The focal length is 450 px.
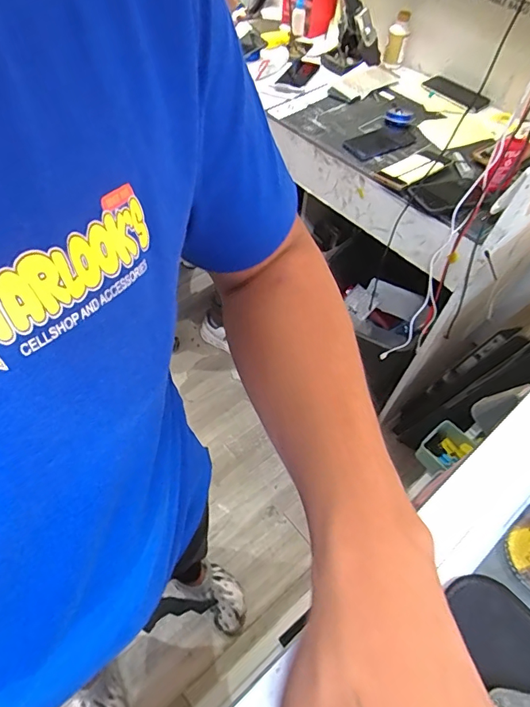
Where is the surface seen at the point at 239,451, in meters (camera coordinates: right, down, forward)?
(-0.080, 0.305, 1.390)

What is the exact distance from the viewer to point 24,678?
22.6cm

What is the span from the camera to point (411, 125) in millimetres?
969

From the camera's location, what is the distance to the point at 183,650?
1080mm

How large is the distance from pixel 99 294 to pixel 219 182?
122 mm

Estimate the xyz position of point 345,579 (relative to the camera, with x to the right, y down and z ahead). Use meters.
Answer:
(0.032, 0.091, 0.183)

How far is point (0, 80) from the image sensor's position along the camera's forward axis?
12.5cm

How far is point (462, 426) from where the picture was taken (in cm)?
103.6

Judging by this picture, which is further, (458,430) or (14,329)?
(458,430)

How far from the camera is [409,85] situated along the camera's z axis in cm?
106.2

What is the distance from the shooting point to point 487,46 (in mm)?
932

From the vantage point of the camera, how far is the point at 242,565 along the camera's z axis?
1.20 meters

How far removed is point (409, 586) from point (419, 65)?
48.77 inches

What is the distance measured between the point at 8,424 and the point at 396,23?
123.0 centimetres

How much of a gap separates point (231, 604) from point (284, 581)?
155 mm

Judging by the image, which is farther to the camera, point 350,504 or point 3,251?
point 350,504

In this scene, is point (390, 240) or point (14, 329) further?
point (390, 240)

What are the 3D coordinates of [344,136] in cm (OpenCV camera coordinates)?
(16.9, -46.5, 95.5)

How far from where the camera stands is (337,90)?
102.1 cm

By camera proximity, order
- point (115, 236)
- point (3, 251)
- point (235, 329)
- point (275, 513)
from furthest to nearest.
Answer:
point (275, 513) → point (235, 329) → point (115, 236) → point (3, 251)

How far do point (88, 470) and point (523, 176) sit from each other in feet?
2.66

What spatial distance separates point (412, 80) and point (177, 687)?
1520mm

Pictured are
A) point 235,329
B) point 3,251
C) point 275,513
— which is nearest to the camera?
point 3,251
